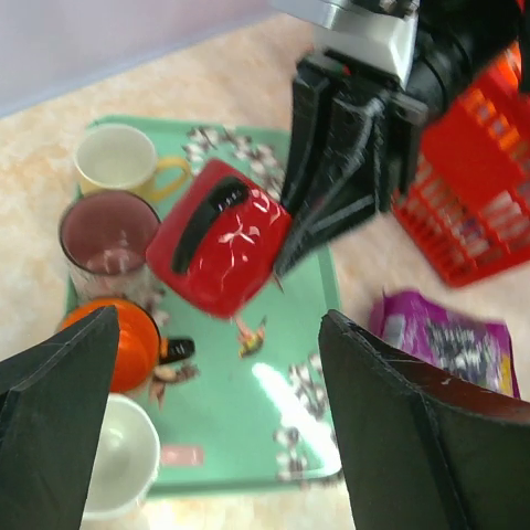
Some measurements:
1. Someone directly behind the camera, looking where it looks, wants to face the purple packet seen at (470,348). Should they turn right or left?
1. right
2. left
1. right
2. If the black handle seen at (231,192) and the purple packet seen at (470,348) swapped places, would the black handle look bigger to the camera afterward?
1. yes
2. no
2. no
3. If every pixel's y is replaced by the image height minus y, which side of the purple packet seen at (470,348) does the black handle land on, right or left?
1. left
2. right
1. left
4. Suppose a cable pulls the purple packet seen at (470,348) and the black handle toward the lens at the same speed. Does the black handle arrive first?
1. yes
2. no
1. yes
